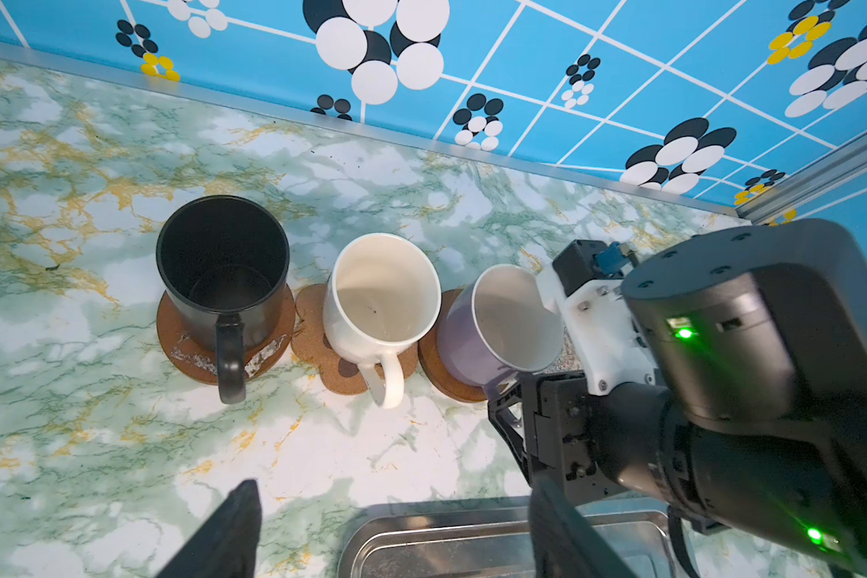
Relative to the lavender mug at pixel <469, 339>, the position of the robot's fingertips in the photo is lower.
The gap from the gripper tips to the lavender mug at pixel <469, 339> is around 0.229 metres.
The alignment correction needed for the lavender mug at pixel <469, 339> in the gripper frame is 0.066 metres to the right and 0.094 metres down.
